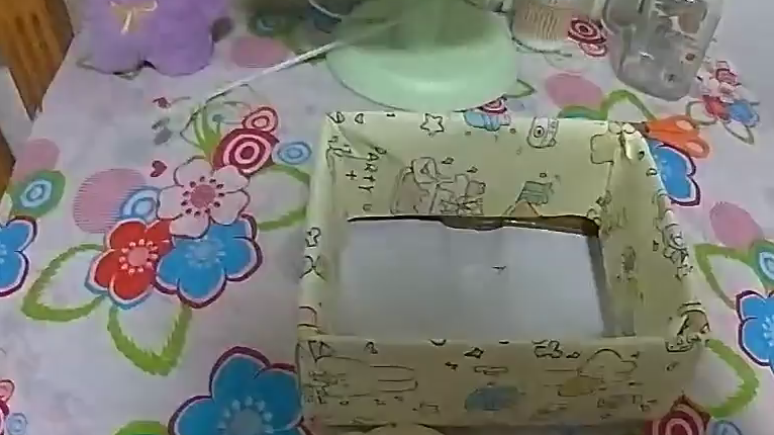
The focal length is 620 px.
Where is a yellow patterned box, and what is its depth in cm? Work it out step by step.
Location: (383, 164)
Opposite edges: (502, 125), (502, 423)
Size in the image = 423 - 125 = 298 px
True size ≈ 17.4 cm
Distance from the camera = focal length · true size / size in the image = 620 · 17.4 / 298 = 36.2 cm
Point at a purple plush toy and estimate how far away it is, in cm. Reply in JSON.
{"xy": [153, 4], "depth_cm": 46.2}
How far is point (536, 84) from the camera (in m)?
0.540
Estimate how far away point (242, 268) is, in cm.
40.7
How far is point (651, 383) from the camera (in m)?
0.297
